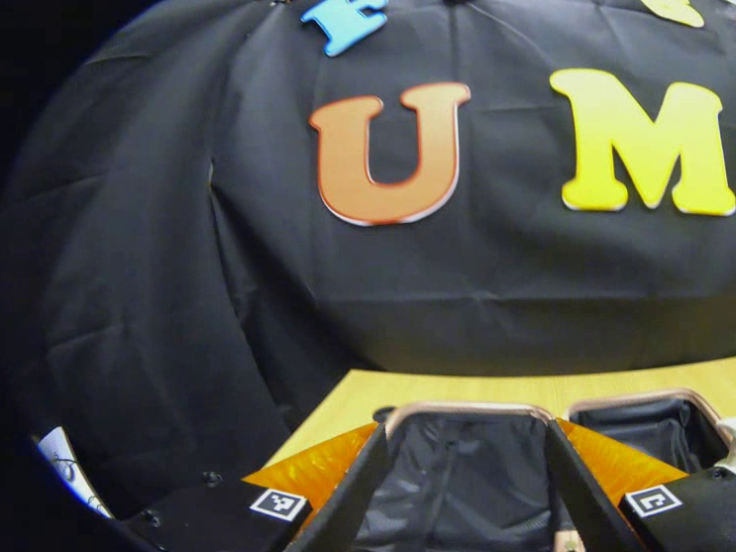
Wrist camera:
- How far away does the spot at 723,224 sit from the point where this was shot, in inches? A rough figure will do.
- 10 in
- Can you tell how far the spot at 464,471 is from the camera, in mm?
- 288 mm
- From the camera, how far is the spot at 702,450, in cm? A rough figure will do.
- 16 cm
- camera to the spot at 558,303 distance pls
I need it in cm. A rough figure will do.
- 44 cm
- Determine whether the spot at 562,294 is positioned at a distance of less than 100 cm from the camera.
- yep
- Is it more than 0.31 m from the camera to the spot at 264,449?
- yep
